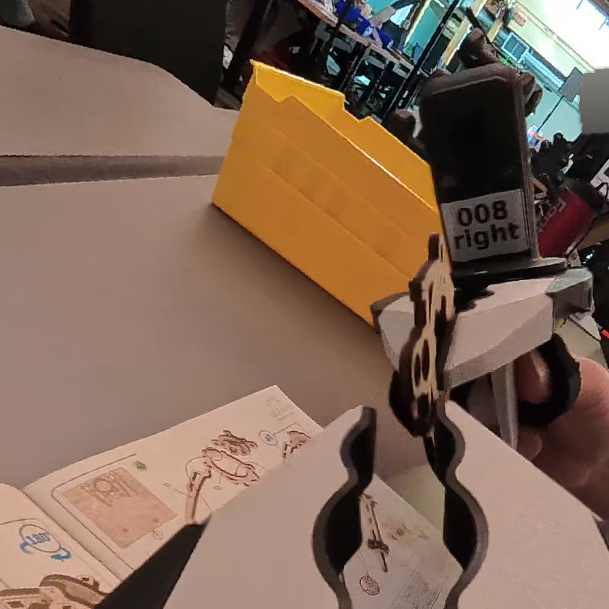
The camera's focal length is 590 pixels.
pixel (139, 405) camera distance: 263 mm
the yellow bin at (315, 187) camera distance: 473 mm
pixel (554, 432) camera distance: 260 mm
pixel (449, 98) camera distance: 278 mm
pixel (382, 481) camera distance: 305 mm
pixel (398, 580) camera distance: 240 mm
